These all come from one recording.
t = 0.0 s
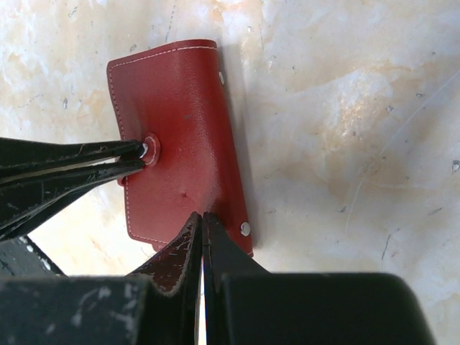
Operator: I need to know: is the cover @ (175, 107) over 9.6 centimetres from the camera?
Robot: yes
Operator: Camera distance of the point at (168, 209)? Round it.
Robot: 16 centimetres
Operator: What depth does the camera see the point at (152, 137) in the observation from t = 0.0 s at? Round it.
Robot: 16 centimetres
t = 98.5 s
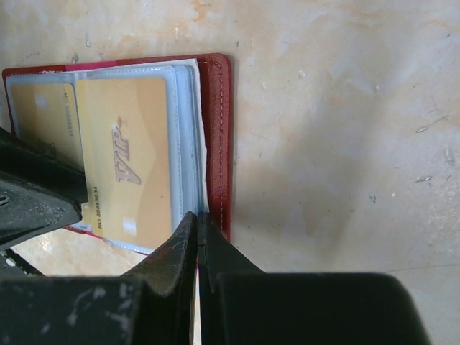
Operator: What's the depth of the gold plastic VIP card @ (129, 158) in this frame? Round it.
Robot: 15 centimetres
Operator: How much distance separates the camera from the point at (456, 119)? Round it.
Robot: 11 centimetres
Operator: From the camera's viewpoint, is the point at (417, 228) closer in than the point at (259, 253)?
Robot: yes
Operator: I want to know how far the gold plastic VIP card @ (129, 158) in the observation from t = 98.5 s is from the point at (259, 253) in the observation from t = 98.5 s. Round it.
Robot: 8 centimetres
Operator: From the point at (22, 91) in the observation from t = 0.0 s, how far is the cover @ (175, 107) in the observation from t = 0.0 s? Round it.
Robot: 19 centimetres
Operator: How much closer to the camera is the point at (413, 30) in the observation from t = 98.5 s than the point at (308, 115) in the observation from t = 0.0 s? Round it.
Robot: 3 centimetres
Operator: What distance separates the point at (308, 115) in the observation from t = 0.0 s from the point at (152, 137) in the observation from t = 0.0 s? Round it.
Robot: 8 centimetres
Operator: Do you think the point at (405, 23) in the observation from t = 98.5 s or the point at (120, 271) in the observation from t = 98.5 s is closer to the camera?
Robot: the point at (405, 23) in the observation from t = 98.5 s
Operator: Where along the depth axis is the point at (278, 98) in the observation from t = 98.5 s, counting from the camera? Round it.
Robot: 13 centimetres
